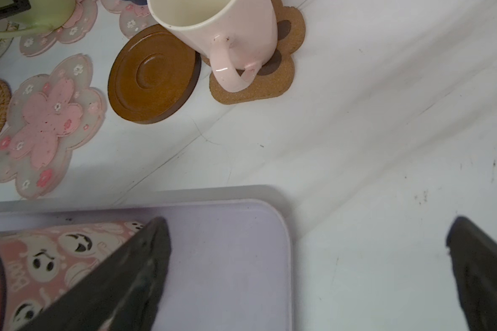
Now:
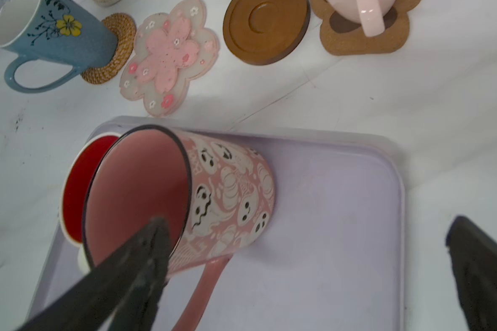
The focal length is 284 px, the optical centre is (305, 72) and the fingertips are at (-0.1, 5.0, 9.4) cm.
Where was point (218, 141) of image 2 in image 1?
[77, 229]
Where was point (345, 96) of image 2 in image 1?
[236, 147]
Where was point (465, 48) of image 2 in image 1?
[343, 85]
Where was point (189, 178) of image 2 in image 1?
[3, 299]
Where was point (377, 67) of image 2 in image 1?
[266, 112]
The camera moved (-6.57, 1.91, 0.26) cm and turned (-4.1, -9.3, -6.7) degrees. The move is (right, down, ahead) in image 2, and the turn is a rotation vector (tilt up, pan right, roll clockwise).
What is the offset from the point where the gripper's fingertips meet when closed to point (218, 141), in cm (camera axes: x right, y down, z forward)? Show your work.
Match in image 1: (77, 229)
Lens distortion: small
With the camera's turn undone = (77, 229) rotated by (4.1, 9.3, 6.7) degrees = (137, 167)
Shift in x = 137 - 218 = -81 px
Pixels from centre = 137 - 305 = -168 px
Depth = (focal length * move right - pixels from centre * move ahead) / shift = (284 * (-6.57) - (-168) * 0.26) / (-81) = (-1865.88 - (-43.68)) / (-81) = -1822.2 / (-81) = 22.5 cm
Right of the camera: about -7.0 cm
Down from the camera: about 5.2 cm
From the fingertips = (right, down, depth) - fingertips = (-7.0, 5.2, 22.5) - (-0.1, 5.0, 9.4) = (-6.9, 0.2, 13.1) cm
Between the fingers? no
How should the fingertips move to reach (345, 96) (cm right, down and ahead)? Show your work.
Match in image 1: (236, 147)
Lens distortion: small
With the camera's turn undone = (236, 147) rotated by (4.1, 9.3, 6.7) degrees = (277, 118)
Shift in x = 277 - 345 = -68 px
Pixels from centre = 277 - 305 = -28 px
Depth = (focal length * move right - pixels from centre * move ahead) / shift = (284 * (-6.57) - (-28) * 0.26) / (-68) = (-1865.88 - (-7.28)) / (-68) = -1858.6 / (-68) = 27.3 cm
Right of the camera = (x - centre x) * depth / focal length = (345 - 305) * 27.3 / 284 = 3.8 cm
Down from the camera = (y - centre y) * depth / focal length = (96 - 72) * 27.3 / 284 = 2.3 cm
From the fingertips = (right, down, depth) - fingertips = (3.8, 2.3, 27.3) - (-0.1, 5.0, 9.4) = (3.9, -2.7, 17.9) cm
Between the fingers? no
